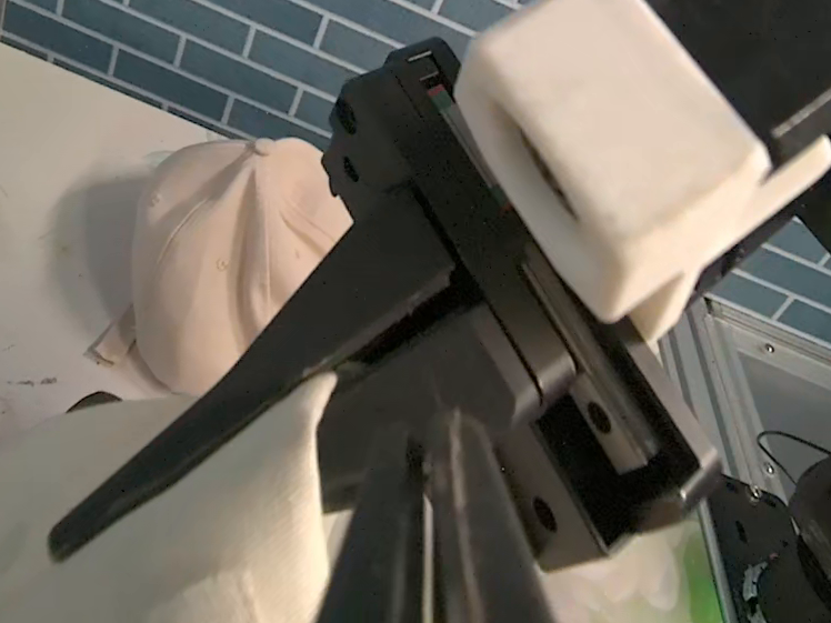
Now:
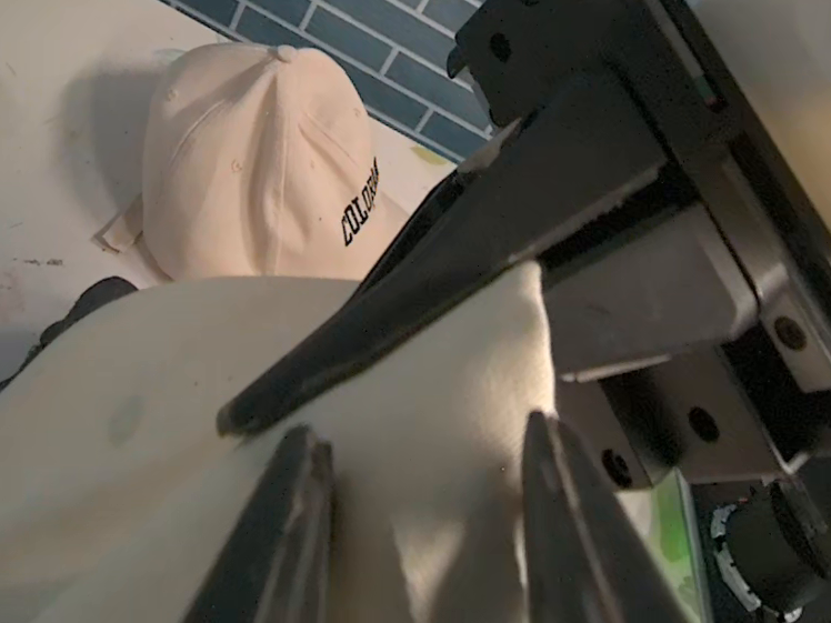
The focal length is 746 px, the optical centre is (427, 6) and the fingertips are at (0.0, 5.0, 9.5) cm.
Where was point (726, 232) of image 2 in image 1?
[509, 329]
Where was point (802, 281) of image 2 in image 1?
[605, 366]
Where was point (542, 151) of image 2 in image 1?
[346, 269]
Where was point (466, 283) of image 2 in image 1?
[264, 398]
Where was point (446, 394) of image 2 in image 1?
[237, 504]
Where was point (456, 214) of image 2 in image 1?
[272, 332]
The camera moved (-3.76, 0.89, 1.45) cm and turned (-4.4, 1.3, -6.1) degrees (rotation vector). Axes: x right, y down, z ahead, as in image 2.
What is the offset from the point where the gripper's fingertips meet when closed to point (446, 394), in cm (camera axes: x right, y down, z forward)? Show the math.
Match in image 1: (237, 504)
Lens distortion: small
Corrected for the turn = (237, 504) rotated by (4.4, -1.3, 6.1) degrees = (181, 406)
Disparity in x = 181 - 446 = -265 px
Pixels from centre = 181 - 427 = -246 px
Depth = (focal length * move right - pixels from centre * move ahead) / disparity = (746 * (-3.76) - (-246) * 1.45) / (-265) = (-2804.96 - (-356.7)) / (-265) = -2448.26 / (-265) = 9.2 cm
Right of the camera ~ 0.2 cm
Down from the camera ~ 4.5 cm
From the fingertips = (right, down, depth) - fingertips = (0.2, 4.5, 9.2) - (0.0, 5.0, 9.5) = (0.2, -0.5, -0.3) cm
Would closing now pinch that exact spot? yes
